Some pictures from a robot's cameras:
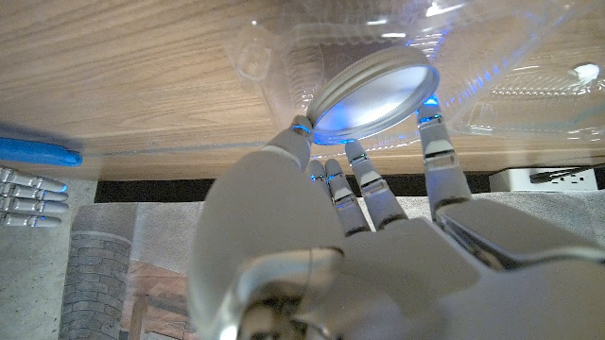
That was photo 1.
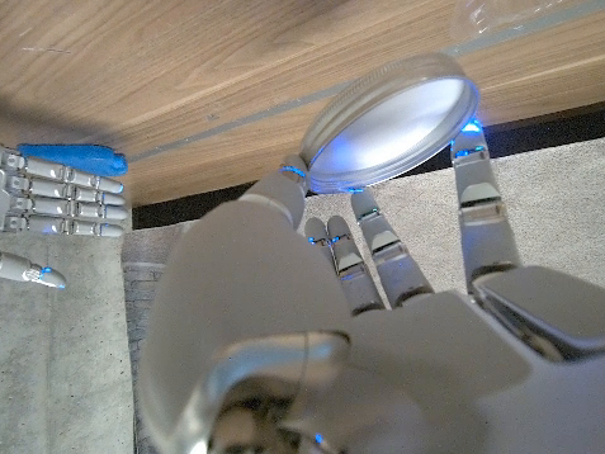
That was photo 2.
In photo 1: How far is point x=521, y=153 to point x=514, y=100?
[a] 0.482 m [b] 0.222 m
b
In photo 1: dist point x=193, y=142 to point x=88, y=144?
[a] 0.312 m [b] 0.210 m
b
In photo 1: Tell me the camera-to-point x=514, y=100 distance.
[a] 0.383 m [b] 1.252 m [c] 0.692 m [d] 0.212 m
d
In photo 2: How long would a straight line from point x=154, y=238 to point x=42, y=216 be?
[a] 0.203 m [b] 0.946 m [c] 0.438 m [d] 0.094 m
c
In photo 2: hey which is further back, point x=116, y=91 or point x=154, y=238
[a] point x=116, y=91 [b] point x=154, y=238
b
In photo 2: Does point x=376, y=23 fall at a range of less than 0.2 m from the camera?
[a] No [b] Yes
a
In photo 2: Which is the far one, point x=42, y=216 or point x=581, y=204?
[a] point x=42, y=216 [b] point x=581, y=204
b
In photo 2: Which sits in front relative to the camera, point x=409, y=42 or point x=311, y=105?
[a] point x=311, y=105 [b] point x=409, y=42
b
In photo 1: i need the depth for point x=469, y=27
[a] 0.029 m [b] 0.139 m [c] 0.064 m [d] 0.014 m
b
